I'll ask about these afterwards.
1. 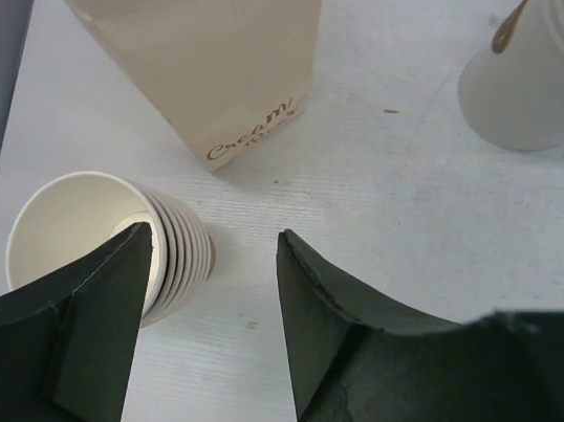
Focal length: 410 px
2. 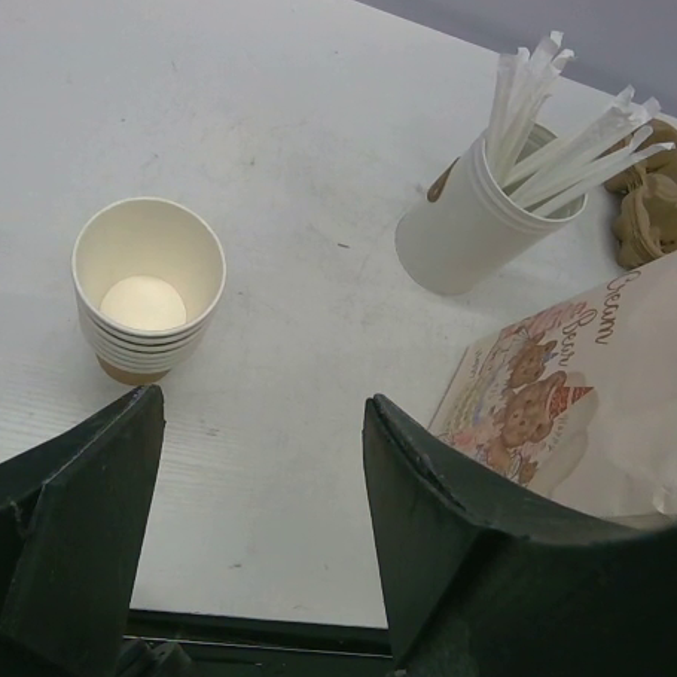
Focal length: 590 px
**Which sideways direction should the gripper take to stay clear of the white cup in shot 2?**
Left

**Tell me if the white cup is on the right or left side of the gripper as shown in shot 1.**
Left

